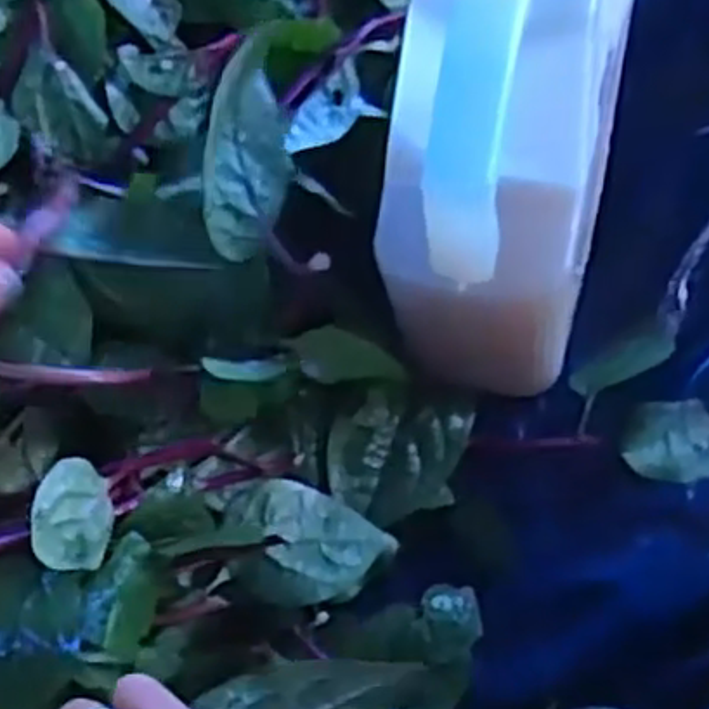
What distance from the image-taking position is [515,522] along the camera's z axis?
26.33 inches

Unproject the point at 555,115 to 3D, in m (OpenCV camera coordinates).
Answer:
(0.091, -0.108, 0.520)

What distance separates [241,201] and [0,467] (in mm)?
189

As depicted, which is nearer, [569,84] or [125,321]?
[569,84]

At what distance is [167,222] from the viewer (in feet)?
1.96

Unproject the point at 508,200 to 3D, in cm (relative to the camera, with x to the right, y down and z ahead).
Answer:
(7.3, -7.2, 53.7)

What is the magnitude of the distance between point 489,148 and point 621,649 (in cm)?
33.9

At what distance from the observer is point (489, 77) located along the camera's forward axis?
0.46 m

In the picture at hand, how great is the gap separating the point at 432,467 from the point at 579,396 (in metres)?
0.10

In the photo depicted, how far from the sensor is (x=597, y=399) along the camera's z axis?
67.5 centimetres

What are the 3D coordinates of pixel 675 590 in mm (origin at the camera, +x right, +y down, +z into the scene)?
(190, 141, 652)

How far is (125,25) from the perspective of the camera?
644mm

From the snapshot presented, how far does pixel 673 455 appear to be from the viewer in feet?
2.19

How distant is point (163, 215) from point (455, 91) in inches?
7.96

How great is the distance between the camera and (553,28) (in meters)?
0.52

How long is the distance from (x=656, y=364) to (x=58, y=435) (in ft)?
1.17

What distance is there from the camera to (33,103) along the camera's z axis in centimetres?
62.0

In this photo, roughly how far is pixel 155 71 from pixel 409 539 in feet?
1.04

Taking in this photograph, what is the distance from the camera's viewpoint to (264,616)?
0.63 m
